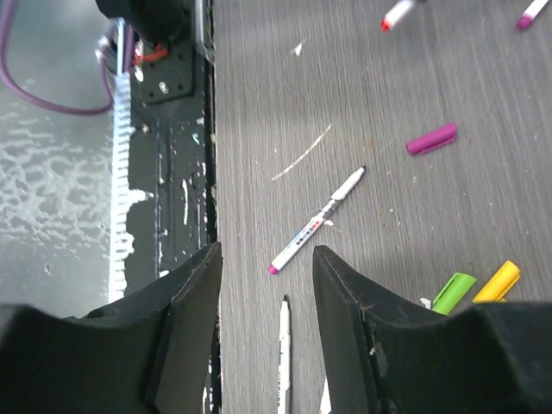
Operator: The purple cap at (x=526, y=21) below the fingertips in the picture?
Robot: No.
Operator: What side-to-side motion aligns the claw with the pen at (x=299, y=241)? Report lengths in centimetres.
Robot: 2.8 cm to the right.
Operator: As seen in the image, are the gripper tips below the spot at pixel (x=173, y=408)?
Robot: No.
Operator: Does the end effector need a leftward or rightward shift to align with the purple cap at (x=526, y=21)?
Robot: Right.
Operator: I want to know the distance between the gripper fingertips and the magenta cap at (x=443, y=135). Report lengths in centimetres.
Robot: 22.1 cm.
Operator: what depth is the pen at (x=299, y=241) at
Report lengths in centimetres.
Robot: 31.5 cm.
